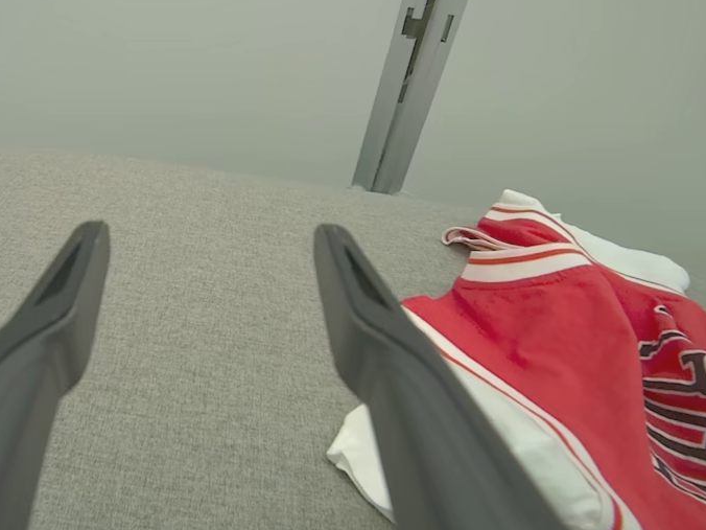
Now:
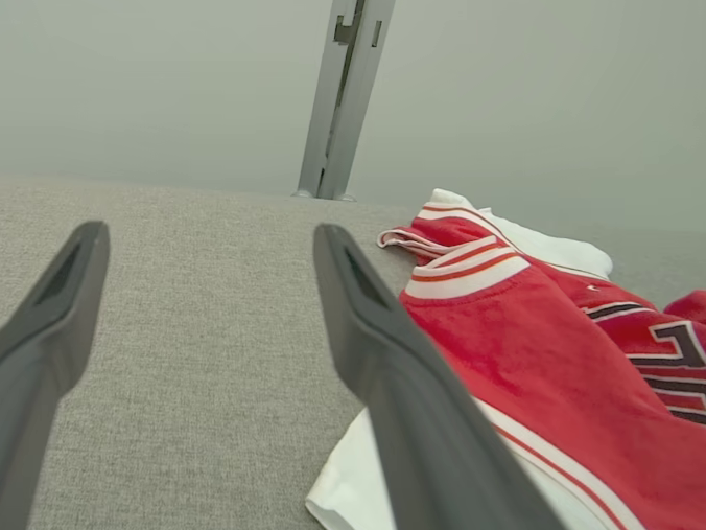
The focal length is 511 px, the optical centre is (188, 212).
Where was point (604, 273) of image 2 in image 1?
[679, 287]
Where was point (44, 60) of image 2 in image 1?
[108, 40]
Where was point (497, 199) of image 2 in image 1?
[562, 207]
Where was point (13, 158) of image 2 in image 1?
[71, 136]
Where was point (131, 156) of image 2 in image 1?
[186, 140]
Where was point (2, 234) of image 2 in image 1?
[70, 206]
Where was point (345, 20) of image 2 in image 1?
[415, 13]
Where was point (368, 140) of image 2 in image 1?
[430, 138]
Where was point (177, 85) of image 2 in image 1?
[237, 71]
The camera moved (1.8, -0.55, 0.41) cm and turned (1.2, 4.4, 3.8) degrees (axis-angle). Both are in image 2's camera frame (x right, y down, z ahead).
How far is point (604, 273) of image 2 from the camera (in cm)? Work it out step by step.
Same point in image 1: (679, 287)
Lens distortion: too large to triangulate
Estimated depth ~ 37.5 cm
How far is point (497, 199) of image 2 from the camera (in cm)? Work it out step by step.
Same point in image 1: (562, 207)
Lens distortion: too large to triangulate
Estimated depth ~ 79.0 cm
